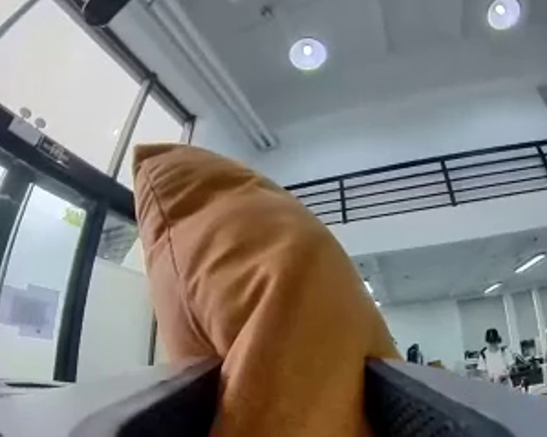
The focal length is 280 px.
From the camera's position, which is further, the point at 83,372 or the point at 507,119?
the point at 507,119

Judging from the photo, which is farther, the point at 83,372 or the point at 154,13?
the point at 154,13

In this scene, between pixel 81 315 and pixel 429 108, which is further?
pixel 429 108

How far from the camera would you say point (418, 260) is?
409.9cm

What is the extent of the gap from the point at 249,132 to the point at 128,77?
7.508 feet

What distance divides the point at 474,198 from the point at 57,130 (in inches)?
197.51

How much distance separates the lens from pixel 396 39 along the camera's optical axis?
424.5 cm

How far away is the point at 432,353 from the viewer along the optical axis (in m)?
6.393

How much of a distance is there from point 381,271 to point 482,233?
199.8cm

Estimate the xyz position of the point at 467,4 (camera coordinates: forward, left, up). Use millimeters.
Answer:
(3401, -3266, 3758)

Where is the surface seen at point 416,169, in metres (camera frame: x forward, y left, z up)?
(3.792, -2.134, 0.754)

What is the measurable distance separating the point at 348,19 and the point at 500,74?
9.279 feet

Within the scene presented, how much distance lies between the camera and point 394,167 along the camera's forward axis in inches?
152.49

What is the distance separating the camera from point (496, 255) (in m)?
3.801

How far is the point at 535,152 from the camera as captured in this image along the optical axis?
3020 mm

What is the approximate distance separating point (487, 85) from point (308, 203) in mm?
3844

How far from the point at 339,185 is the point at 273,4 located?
3.112 metres

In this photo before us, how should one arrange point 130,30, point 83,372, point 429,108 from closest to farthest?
point 83,372, point 130,30, point 429,108

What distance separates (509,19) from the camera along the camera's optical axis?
2.565 meters

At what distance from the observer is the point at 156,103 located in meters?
3.662

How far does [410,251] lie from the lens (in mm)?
3328

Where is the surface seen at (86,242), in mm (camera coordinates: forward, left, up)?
(2363, 1762, -217)

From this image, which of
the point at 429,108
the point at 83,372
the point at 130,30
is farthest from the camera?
the point at 429,108
